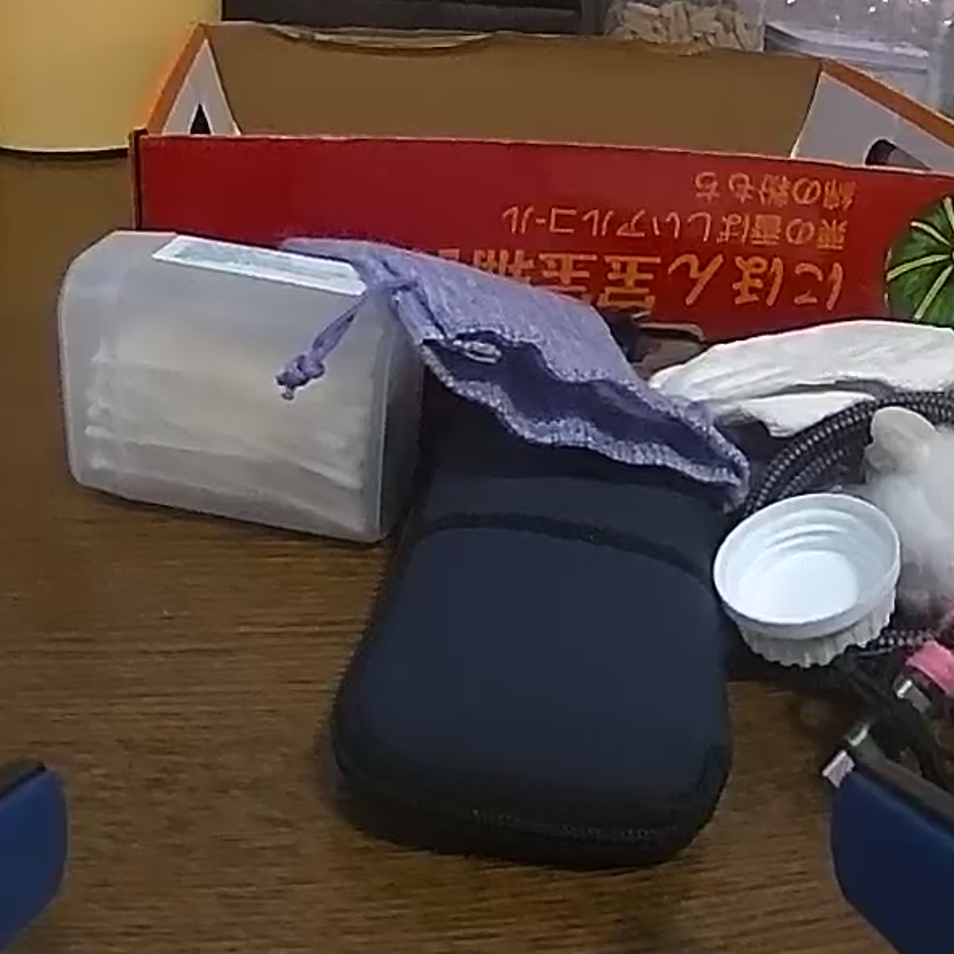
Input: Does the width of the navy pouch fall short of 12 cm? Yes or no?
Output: Yes
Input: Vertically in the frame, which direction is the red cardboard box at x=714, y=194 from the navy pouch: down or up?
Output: Up
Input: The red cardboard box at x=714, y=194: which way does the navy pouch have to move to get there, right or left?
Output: Right
